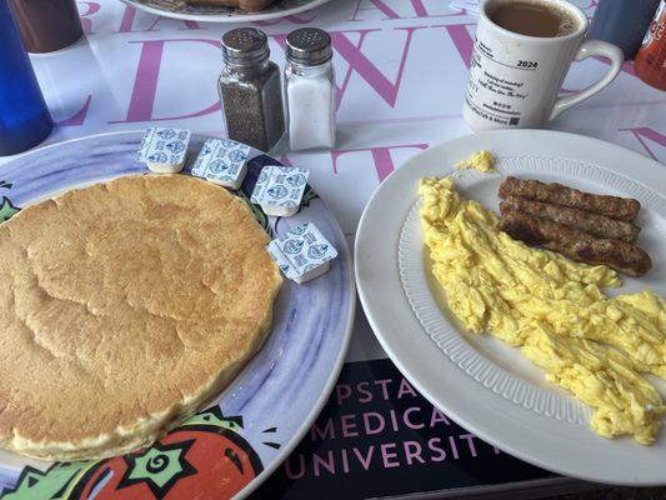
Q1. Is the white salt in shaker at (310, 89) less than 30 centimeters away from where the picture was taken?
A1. no

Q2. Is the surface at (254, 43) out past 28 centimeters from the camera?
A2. yes

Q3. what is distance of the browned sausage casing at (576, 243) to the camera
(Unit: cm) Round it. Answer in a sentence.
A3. The distance between the lens and the browned sausage casing at (576, 243) is 52 centimeters.

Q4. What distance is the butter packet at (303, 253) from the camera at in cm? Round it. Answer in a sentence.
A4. The z-distance from the camera to the butter packet at (303, 253) is 49 centimeters.

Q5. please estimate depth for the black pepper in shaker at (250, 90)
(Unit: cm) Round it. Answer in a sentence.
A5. The range from the camera to the black pepper in shaker at (250, 90) is 56 centimeters.

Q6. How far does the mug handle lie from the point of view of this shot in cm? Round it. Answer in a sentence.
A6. The picture puts the mug handle at a depth of 58 centimeters.

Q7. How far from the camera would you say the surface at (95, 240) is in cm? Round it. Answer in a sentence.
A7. The distance from the camera to the surface at (95, 240) is 53 centimeters.

